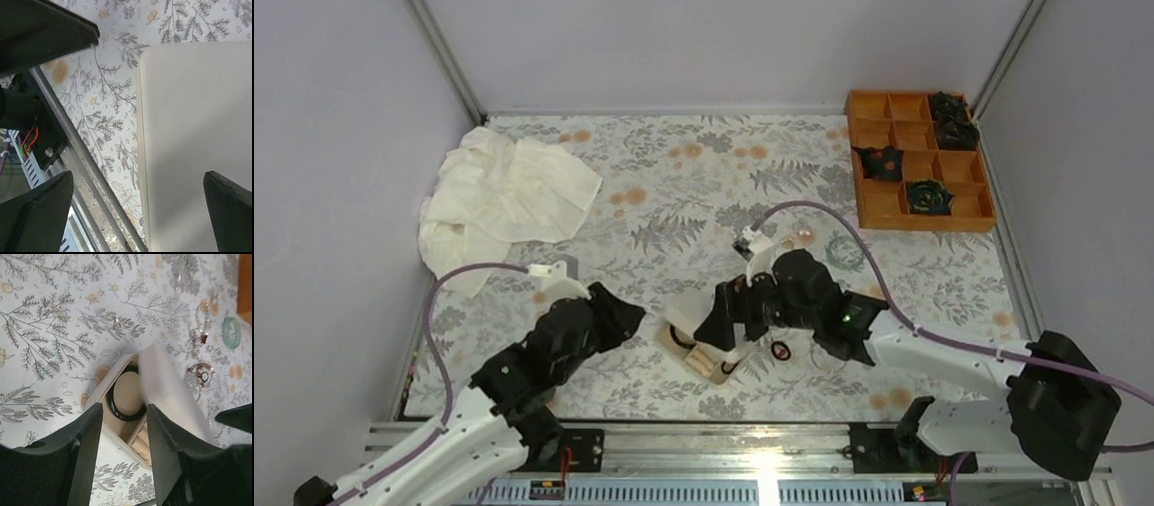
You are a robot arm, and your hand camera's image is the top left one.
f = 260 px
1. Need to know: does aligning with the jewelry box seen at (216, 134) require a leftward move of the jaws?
No
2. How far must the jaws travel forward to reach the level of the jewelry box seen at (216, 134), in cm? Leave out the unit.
4.2
